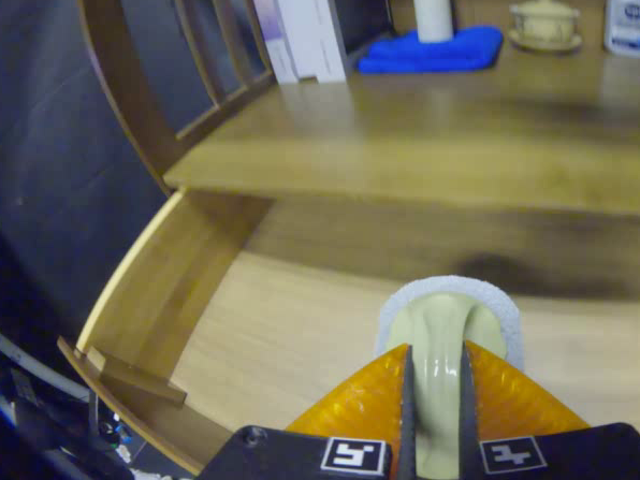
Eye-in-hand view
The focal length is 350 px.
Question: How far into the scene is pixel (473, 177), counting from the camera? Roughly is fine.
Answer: 17 centimetres or so.

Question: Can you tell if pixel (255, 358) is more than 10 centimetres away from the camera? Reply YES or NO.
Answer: YES

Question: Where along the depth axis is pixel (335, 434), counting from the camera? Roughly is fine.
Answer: Looks like 9 centimetres.

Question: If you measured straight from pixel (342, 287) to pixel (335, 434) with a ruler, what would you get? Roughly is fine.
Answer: Approximately 21 centimetres.

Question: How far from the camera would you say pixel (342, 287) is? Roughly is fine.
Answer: It's roughly 30 centimetres from the lens.

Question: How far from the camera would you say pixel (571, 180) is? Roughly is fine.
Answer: About 14 centimetres.

